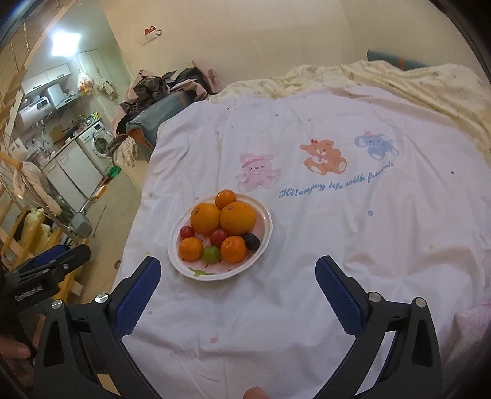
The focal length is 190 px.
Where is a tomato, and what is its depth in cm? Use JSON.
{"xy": [217, 237], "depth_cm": 32.2}
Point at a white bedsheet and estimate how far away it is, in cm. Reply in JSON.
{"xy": [207, 346], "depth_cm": 20.1}
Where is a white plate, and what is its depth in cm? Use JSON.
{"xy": [222, 270], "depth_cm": 29.7}
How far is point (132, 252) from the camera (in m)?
0.357
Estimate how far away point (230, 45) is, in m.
1.190
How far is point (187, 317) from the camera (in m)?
0.247
